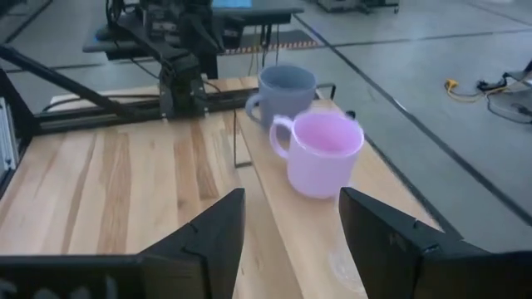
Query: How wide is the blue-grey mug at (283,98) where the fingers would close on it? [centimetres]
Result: 8 cm
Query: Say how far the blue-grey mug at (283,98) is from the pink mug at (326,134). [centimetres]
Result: 8 cm
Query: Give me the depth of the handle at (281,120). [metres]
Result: 0.35 m
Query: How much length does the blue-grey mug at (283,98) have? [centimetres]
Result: 11 cm
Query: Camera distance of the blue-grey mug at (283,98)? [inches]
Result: 15 in
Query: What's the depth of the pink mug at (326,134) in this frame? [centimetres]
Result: 36 cm
